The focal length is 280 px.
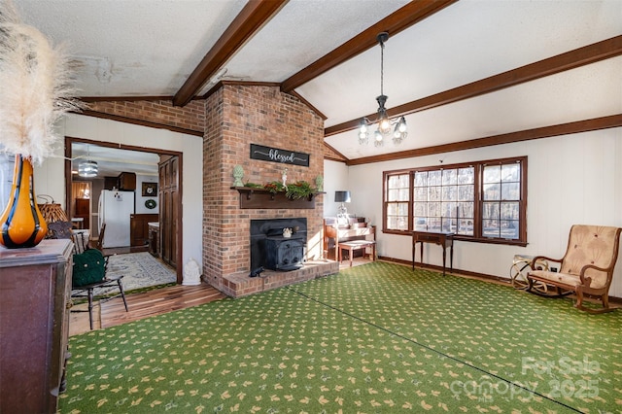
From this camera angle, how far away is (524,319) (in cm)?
337

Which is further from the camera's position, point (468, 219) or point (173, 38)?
point (468, 219)

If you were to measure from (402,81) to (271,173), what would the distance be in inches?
101

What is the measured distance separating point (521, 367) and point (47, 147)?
384 cm

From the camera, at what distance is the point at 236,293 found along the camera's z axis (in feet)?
13.0

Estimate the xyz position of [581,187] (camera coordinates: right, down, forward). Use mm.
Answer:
(4179, -308, 4336)

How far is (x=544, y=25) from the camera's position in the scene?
9.55ft

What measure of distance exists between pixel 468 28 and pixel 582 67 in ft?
5.38

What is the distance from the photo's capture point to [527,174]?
488 cm

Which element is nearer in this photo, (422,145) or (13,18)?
(13,18)

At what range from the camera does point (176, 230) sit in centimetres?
486

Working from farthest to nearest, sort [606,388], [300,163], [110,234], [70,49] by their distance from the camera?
[110,234] > [300,163] > [70,49] > [606,388]

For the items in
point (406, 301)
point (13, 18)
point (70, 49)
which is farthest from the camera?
point (406, 301)

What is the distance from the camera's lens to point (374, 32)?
10.5 feet

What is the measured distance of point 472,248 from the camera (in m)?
5.51

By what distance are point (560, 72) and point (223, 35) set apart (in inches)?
158

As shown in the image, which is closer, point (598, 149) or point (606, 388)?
point (606, 388)

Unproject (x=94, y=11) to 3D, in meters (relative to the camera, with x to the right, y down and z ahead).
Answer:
(-1.66, -1.51, 2.16)

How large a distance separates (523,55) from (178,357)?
4.93 m

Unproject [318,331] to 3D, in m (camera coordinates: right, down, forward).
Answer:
(0.08, 1.31, 2.95)

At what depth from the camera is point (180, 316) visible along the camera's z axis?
3.33m

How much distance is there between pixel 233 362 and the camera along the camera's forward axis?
7.82ft

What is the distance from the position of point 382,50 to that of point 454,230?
403 cm
